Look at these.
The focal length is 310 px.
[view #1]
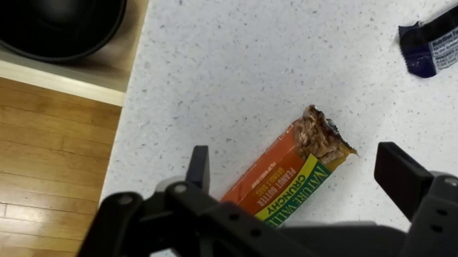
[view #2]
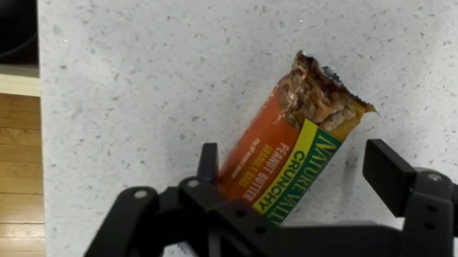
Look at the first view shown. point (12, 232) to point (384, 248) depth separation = 105 centimeters.
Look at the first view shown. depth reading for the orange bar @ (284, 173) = 21 centimeters.
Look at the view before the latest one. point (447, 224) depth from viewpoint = 8 centimeters.
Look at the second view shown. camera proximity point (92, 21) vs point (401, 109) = Point (92, 21).
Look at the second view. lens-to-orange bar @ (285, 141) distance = 15 centimeters.
